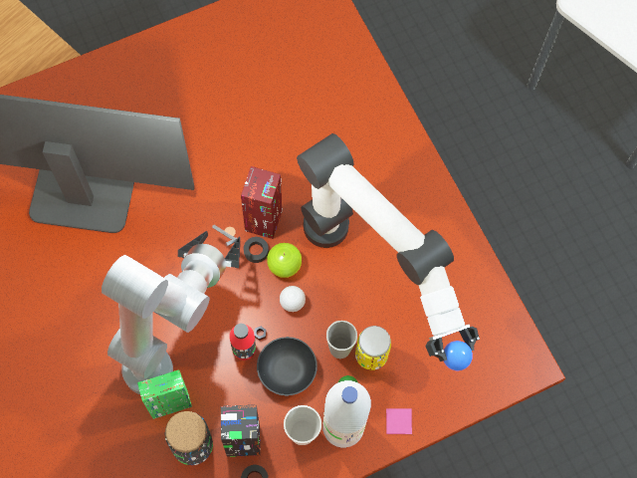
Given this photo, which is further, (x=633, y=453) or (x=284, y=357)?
(x=633, y=453)

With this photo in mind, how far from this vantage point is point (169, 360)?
2.389 m

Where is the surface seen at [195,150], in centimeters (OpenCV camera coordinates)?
(-28.5, -20.4, 260.1)

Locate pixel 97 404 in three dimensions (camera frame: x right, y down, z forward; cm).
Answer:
(-47.2, 35.3, 238.8)

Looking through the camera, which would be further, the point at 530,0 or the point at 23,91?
the point at 530,0

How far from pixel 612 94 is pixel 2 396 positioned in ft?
6.645

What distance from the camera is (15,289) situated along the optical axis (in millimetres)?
2475

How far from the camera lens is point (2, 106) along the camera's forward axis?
7.116 ft

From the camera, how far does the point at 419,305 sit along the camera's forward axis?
247.9 cm

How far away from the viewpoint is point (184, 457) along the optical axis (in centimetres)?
225.3

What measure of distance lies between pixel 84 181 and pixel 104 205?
0.374 ft

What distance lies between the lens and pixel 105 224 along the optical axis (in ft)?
8.275

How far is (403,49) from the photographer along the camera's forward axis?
3.452 metres

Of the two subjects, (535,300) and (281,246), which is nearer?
(281,246)

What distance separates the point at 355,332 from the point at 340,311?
13.3cm

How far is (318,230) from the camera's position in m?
2.434

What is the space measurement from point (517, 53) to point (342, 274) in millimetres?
1281
